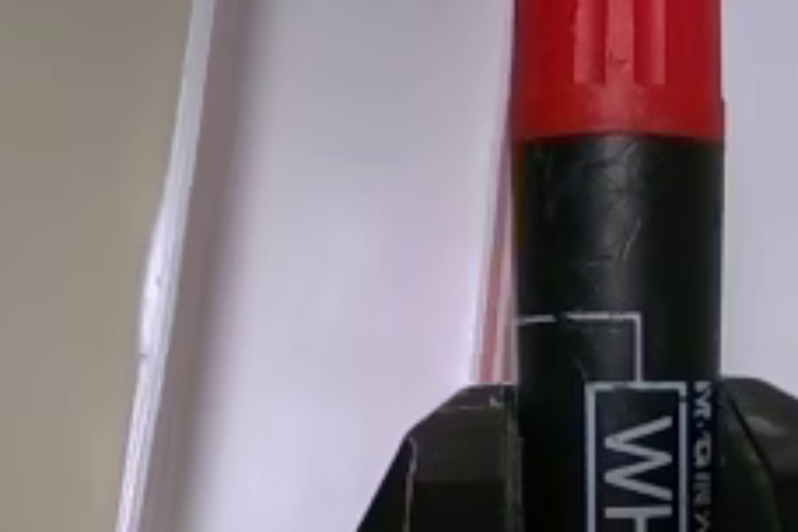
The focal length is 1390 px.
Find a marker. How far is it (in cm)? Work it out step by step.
Pixel: (614, 82)
Edges: (519, 376), (715, 376)
Apparent size = 715 − 519 = 196 px
Actual size ≈ 1.6 cm
Depth = focal length × actual size / apparent size = 1390 × 1.6 / 196 = 11.3 cm
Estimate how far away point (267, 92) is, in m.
0.163
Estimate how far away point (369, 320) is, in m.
0.160
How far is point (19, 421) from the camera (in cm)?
15.6
